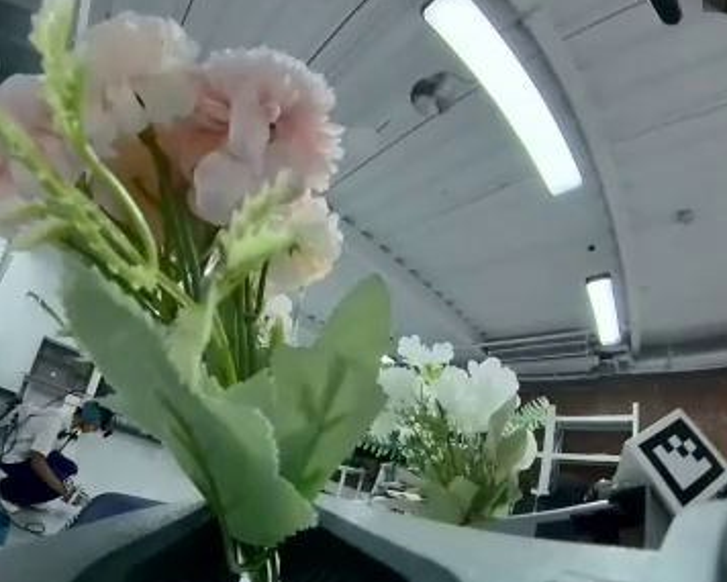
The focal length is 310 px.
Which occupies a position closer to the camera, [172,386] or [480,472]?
[172,386]

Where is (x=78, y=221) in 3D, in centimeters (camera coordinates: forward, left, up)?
(5.7, 7.0, 2.1)

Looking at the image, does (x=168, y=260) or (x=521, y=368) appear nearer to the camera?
(x=168, y=260)

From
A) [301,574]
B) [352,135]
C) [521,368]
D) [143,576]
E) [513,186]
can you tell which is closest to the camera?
[143,576]

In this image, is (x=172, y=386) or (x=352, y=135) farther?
(x=352, y=135)

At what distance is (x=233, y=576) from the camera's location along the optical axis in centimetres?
7.6

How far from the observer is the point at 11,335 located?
7.327ft

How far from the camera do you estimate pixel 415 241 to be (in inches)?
116.19

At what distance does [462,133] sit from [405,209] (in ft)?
2.58

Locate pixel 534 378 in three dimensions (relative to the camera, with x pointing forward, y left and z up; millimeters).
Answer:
(4195, -2405, -1112)

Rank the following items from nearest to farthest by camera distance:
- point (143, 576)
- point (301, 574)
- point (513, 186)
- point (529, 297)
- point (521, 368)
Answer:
1. point (143, 576)
2. point (301, 574)
3. point (513, 186)
4. point (529, 297)
5. point (521, 368)

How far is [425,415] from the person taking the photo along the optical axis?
273 millimetres

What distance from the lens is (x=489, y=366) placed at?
258 millimetres

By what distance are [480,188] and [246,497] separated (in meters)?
2.56

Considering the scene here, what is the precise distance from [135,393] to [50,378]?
4.83m

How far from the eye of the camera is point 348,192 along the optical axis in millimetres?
2542

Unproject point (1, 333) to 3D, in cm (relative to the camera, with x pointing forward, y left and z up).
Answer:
(213.4, 448.0, -34.6)

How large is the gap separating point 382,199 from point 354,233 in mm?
463

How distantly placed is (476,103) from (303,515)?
2.18 metres

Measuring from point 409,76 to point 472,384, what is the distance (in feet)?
6.32

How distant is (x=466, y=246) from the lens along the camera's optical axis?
2.88m

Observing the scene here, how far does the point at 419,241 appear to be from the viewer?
295.1 centimetres

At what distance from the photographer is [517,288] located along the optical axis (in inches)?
129.33
